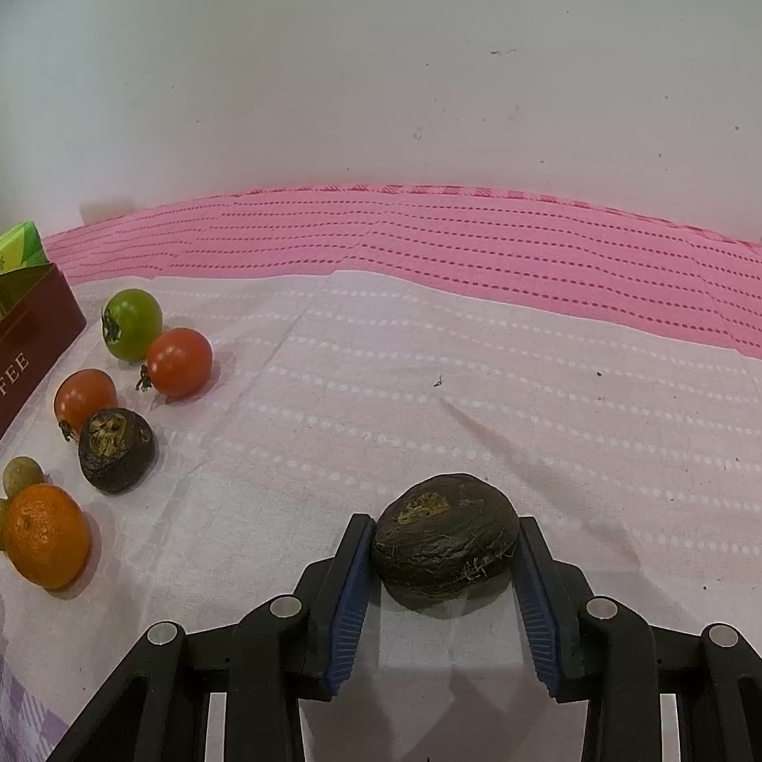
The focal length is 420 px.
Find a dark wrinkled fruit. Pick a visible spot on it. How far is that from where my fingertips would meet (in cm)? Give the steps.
Where the fingertips would meet: pixel (445, 533), depth ≈ 12.9 cm
Dark wrinkled fruit: pixel (444, 539), depth ≈ 9.9 cm
Ahead = object depth - fingertip depth = 9.9 - 12.9 = -3.0 cm
Right of the fingertips ≈ -0.1 cm
Down from the fingertips ≈ -0.7 cm
Straight-line distance = √(ahead² + right² + down²) = √((-3.0)² + (-0.1)² + (-0.7)²) = 3.1 cm
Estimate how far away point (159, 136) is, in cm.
28.5
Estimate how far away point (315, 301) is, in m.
0.205
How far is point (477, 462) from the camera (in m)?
0.148
